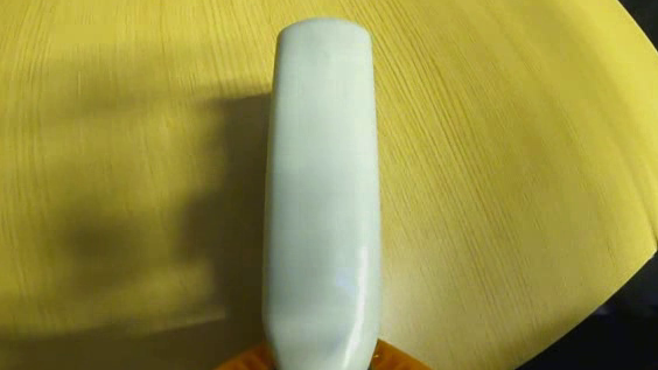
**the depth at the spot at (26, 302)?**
13.9 centimeters

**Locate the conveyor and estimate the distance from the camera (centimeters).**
No conveyor visible

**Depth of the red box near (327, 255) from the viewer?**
Red box not found

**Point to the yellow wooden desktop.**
(61, 130)

